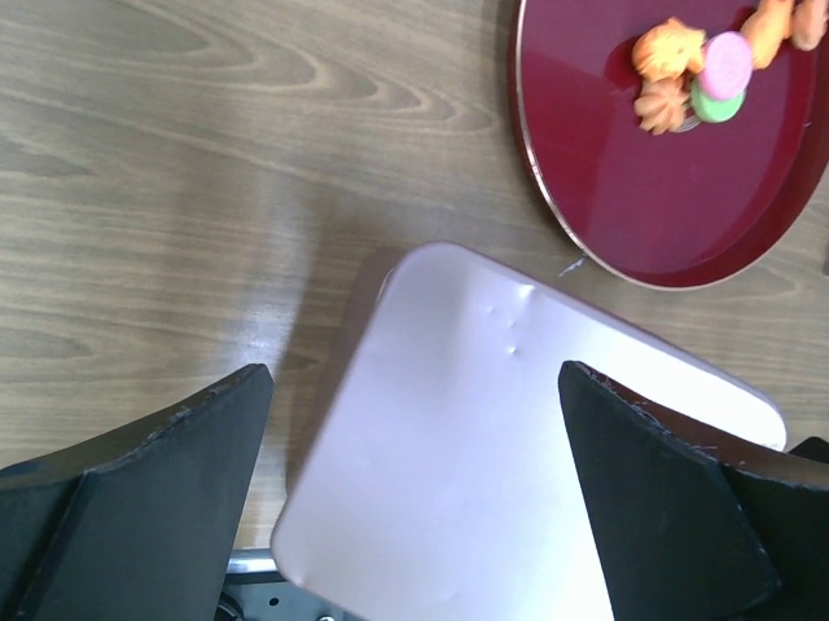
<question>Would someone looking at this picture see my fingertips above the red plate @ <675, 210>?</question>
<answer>No.</answer>
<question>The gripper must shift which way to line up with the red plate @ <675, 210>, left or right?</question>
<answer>Right.</answer>
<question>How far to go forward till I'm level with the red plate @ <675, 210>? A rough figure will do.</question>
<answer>218 mm.</answer>
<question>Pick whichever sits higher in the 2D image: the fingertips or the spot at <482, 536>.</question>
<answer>The fingertips.</answer>
